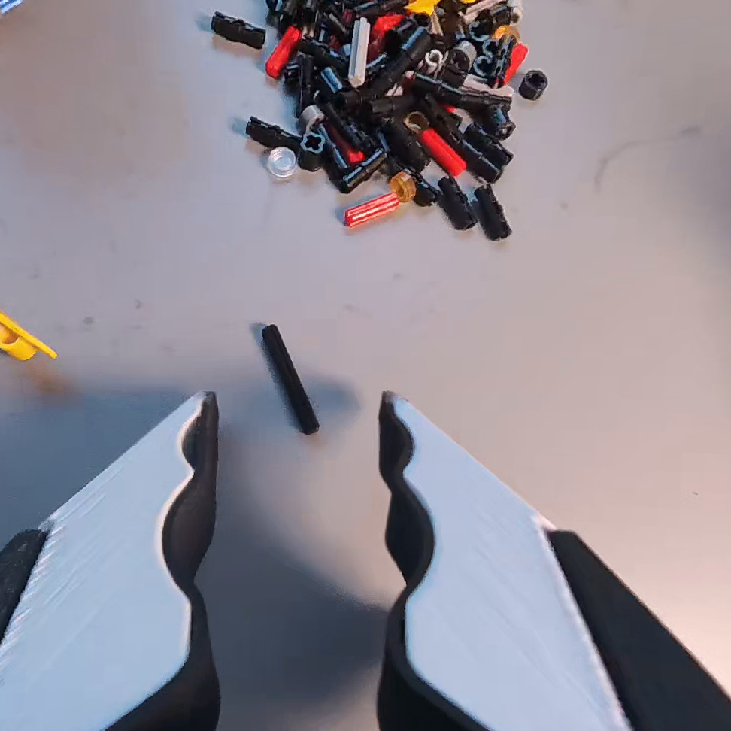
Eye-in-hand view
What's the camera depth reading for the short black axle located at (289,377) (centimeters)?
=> 16.0 centimeters
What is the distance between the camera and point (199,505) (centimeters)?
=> 9.8 centimeters
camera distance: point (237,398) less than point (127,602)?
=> no
